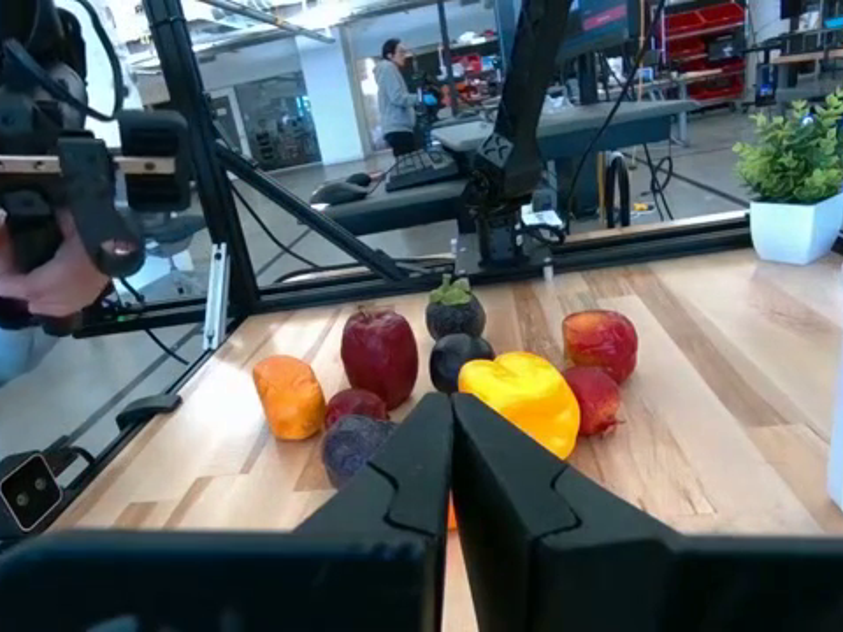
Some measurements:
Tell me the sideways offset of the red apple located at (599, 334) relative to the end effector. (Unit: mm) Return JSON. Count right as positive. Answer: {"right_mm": 141}
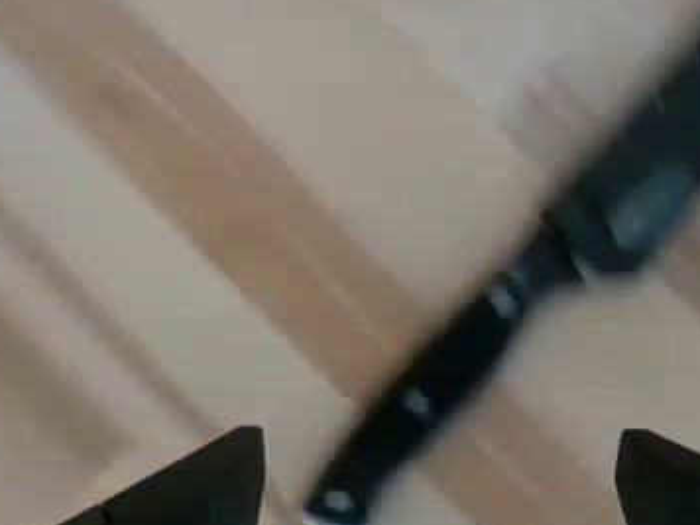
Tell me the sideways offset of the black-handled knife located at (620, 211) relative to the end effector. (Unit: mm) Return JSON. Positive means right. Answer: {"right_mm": 50}
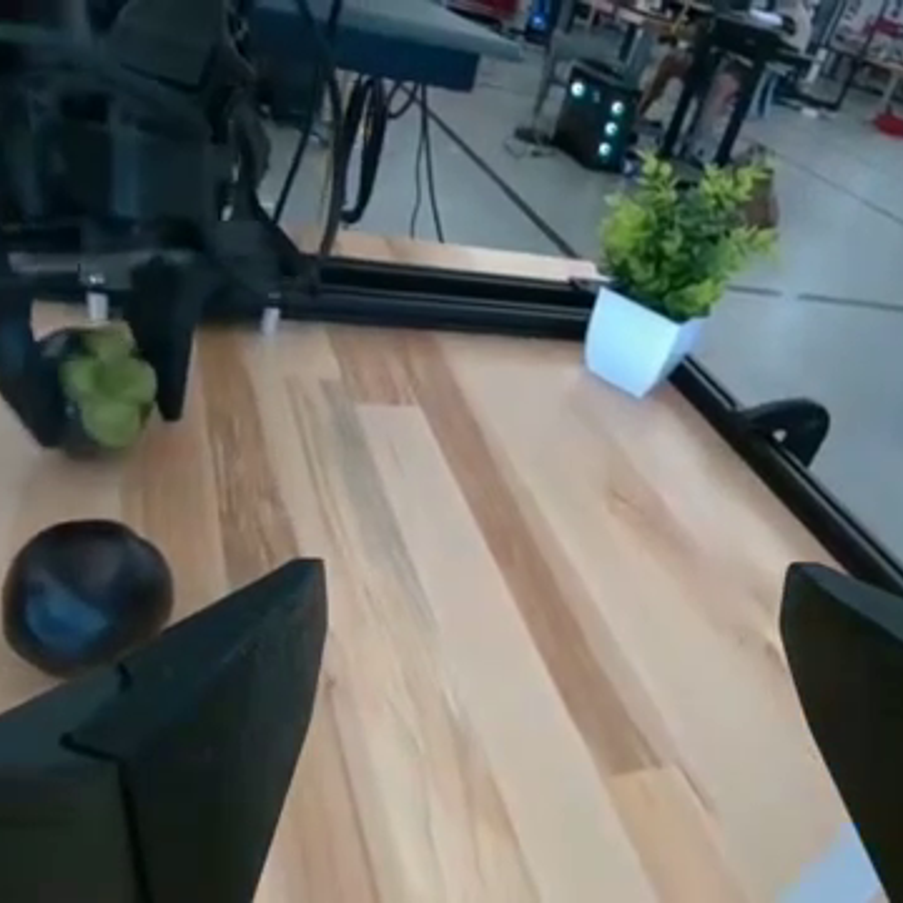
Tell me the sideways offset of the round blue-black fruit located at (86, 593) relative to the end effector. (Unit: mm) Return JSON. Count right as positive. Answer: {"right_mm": -147}
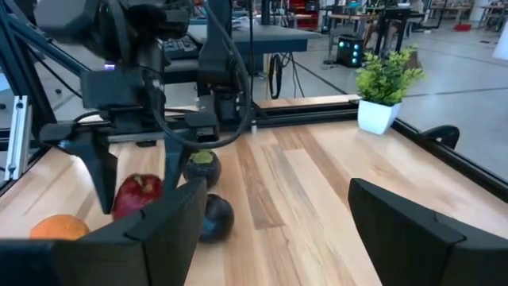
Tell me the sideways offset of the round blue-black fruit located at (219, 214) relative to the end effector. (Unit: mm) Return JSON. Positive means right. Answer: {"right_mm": -52}
